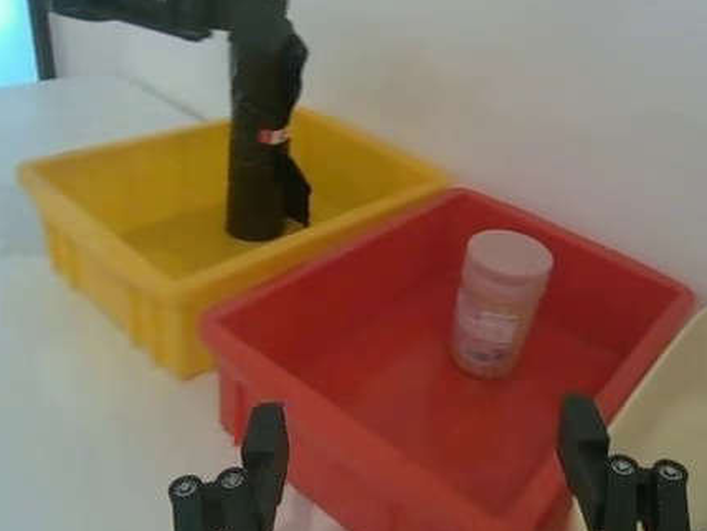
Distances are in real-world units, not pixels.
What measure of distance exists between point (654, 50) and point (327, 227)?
0.723 ft

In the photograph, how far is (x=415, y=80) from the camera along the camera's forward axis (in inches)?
19.75

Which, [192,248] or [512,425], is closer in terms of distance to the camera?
[512,425]

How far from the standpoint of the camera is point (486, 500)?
0.32m

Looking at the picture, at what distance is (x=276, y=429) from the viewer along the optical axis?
0.532 ft

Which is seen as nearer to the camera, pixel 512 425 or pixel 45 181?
pixel 512 425

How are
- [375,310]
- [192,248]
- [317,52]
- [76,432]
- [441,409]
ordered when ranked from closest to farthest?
1. [76,432]
2. [441,409]
3. [375,310]
4. [192,248]
5. [317,52]

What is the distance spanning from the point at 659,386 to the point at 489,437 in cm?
10.3

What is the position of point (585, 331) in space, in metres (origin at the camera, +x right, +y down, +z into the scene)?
(0.156, 0.044, 0.426)

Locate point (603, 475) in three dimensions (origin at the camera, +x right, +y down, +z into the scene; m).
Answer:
(0.058, 0.049, 0.146)

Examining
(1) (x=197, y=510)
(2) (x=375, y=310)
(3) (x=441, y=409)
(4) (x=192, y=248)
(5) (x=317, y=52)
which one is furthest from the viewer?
(5) (x=317, y=52)

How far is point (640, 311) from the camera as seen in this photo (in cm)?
39.6

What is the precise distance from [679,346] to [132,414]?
0.30 meters

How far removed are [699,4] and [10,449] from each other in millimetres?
431

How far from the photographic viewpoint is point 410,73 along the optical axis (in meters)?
0.50

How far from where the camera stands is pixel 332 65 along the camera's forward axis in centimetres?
55.6

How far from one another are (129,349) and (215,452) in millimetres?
91

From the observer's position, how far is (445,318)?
0.44 meters

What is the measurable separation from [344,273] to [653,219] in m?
0.20

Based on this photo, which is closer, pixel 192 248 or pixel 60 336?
pixel 60 336

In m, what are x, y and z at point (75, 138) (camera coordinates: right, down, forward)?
(-0.251, -0.115, 0.604)

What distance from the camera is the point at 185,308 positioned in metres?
0.33

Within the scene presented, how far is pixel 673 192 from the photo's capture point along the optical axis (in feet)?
1.29
